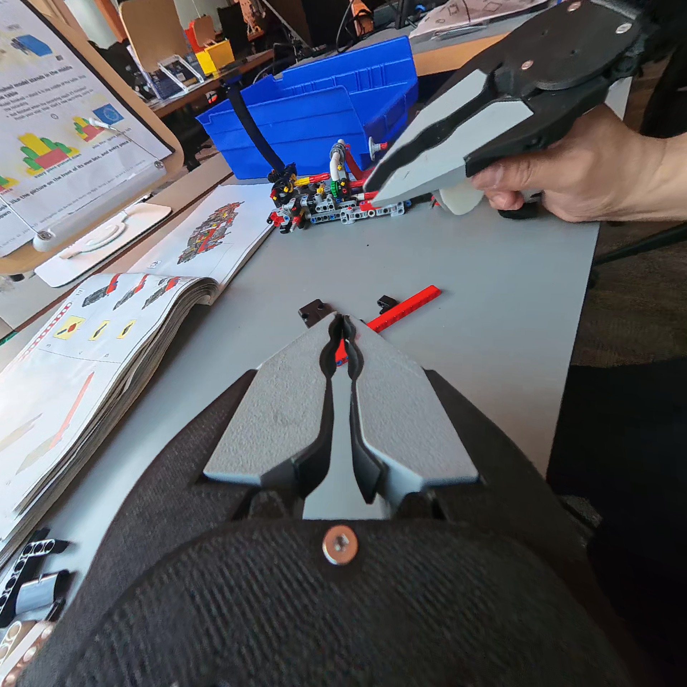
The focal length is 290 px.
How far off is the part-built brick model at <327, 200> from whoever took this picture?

The part-built brick model at <327, 200> sits about 337 mm away.

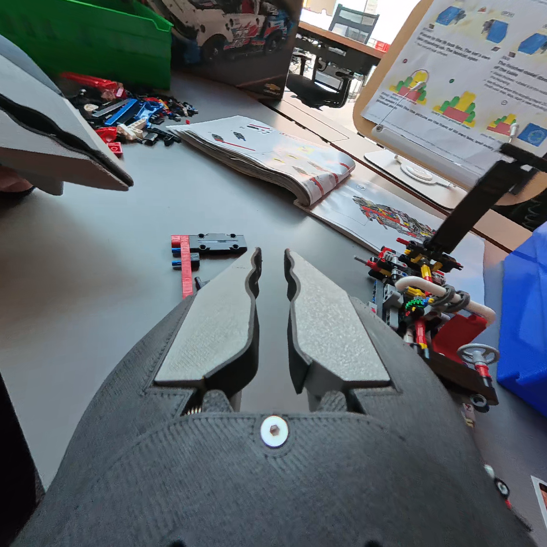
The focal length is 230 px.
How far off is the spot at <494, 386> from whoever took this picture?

The spot at <494, 386> sits about 210 mm away.

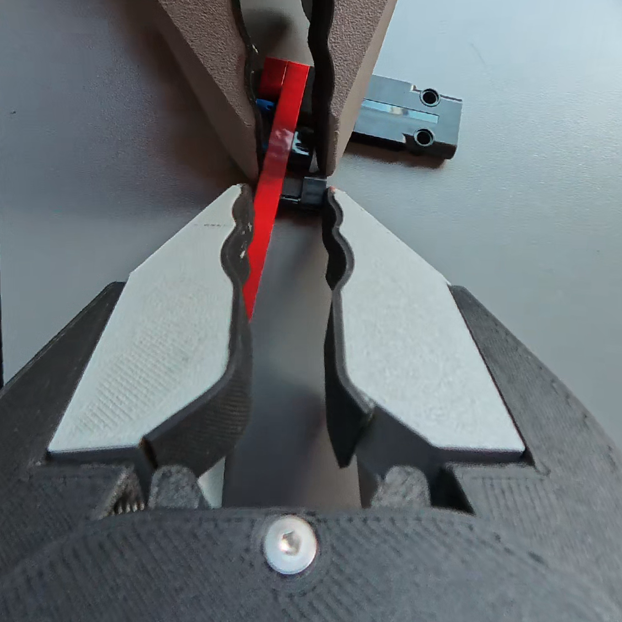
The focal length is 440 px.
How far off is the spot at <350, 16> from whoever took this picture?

The spot at <350, 16> sits about 109 mm away.

